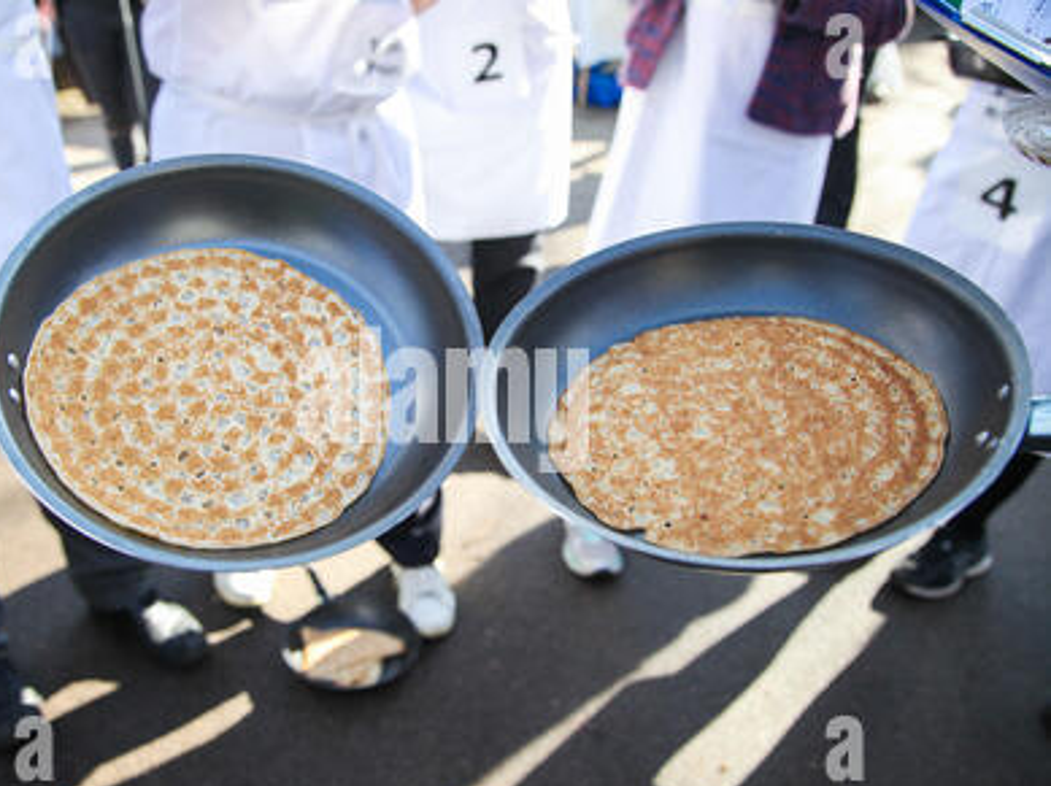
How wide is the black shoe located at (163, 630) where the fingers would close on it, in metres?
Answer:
about 0.10 meters
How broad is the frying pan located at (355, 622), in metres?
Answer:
about 0.24 meters
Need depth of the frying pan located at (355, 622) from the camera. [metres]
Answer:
about 2.04 meters
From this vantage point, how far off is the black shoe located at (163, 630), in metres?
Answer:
about 2.02 meters
